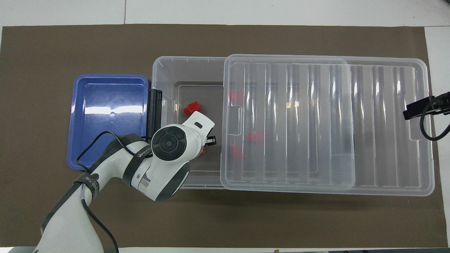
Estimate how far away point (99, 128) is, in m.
0.851
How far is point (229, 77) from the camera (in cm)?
69.5
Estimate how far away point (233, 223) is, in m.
0.817
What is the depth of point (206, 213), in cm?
82.1
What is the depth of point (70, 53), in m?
0.889
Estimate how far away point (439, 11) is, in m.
0.908
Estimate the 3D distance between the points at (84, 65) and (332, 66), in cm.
85.1
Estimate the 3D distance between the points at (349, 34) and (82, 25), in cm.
100.1
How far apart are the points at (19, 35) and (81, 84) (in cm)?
33.0
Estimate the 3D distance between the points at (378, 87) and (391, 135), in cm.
14.3
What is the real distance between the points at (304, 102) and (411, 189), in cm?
37.2
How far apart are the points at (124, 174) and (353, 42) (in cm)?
88.5
